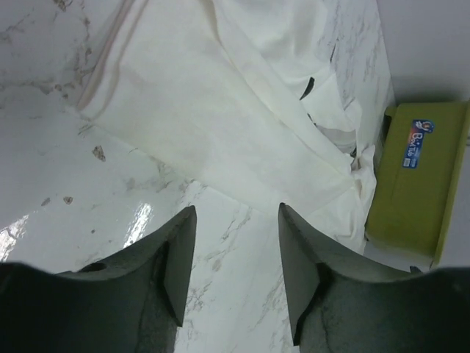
Is the gripper lined up with the white cloth at (200, 81) to within 0.02 meters?
Answer: nope
From the camera, how far is the white cloth at (200, 81), in meters?
Answer: ~0.236 meters
